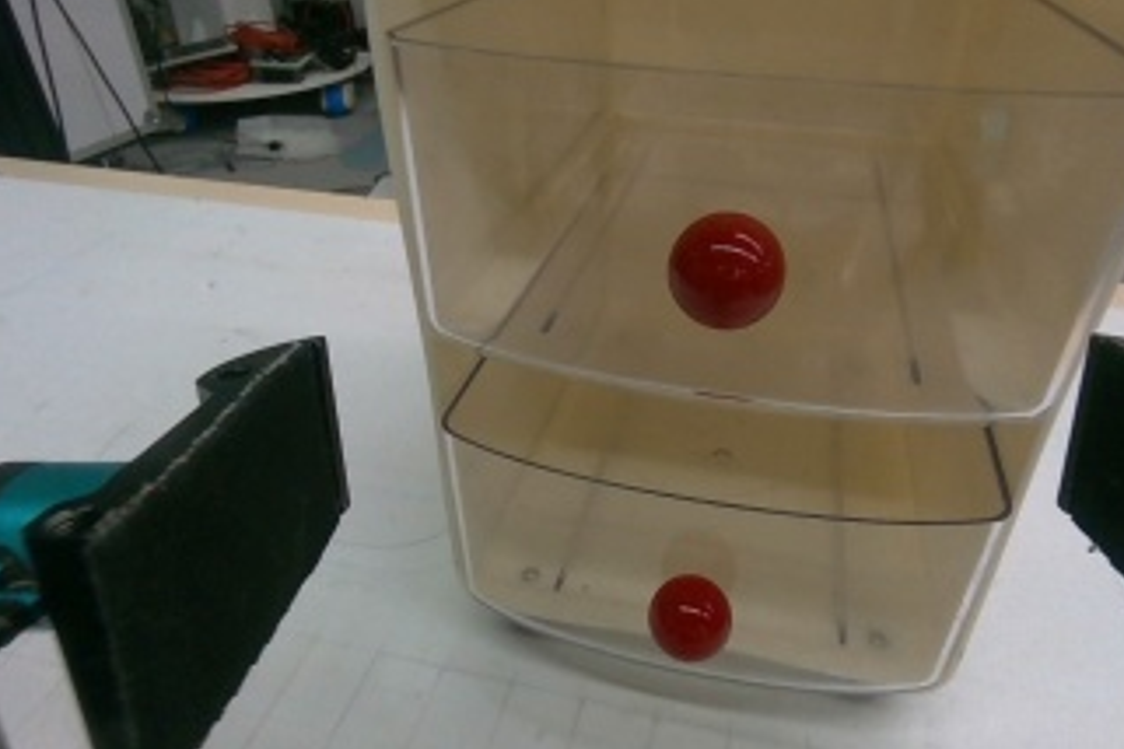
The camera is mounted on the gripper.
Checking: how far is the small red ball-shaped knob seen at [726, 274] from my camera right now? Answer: The small red ball-shaped knob seen at [726, 274] sits about 10.8 cm away.
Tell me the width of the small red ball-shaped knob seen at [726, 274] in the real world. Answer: My estimate is 1.6 cm.
